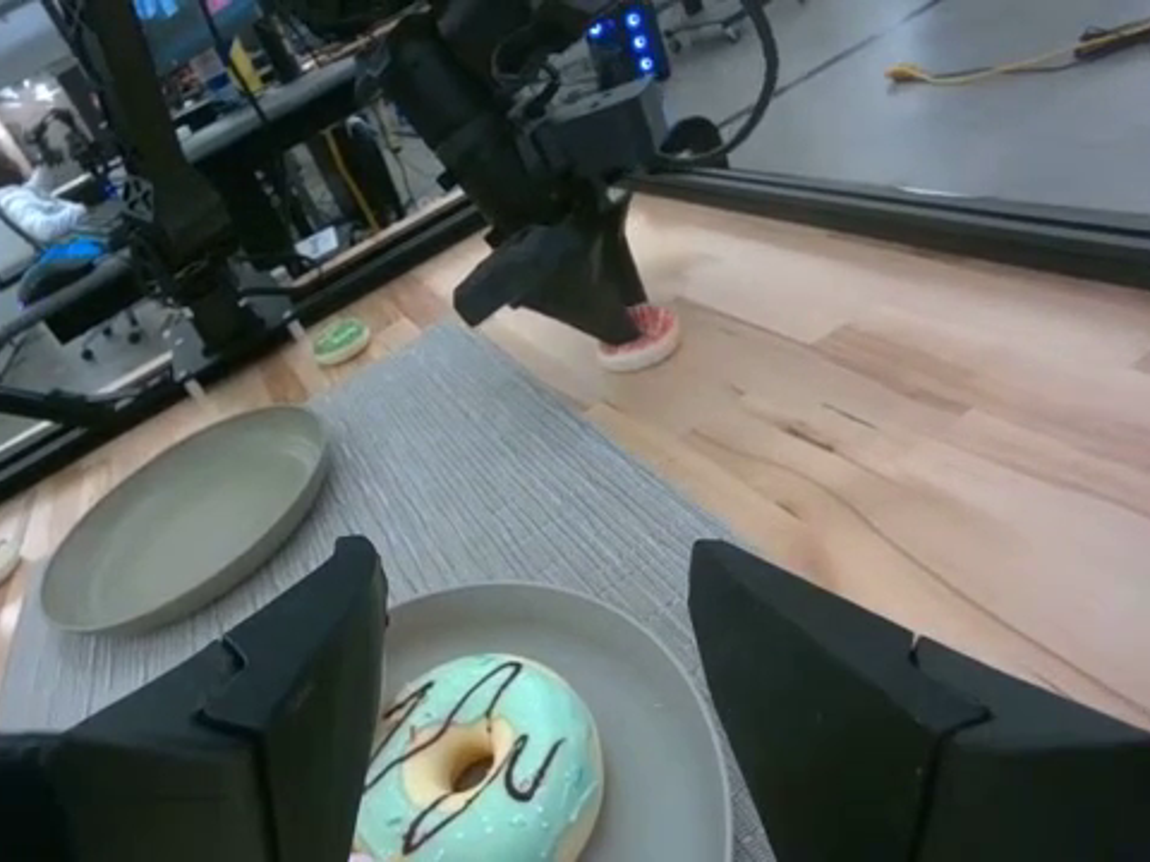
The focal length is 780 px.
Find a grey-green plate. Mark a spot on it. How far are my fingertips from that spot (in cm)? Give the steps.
Where the fingertips would meet: pixel (540, 568), depth: about 10.9 cm
Grey-green plate: pixel (192, 523), depth: about 49.1 cm
Forward = object depth - fingertip depth = 49.1 - 10.9 = 38.2 cm
Right of the fingertips: about -18.3 cm
Down from the fingertips: about 3.7 cm
Straight-line distance = sqrt(forward^2 + right^2 + down^2) = sqrt(38.2^2 + (-18.3)^2 + 3.7^2) = 42.5 cm
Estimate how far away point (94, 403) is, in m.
0.703
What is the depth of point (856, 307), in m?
0.400
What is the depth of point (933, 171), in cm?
227.5
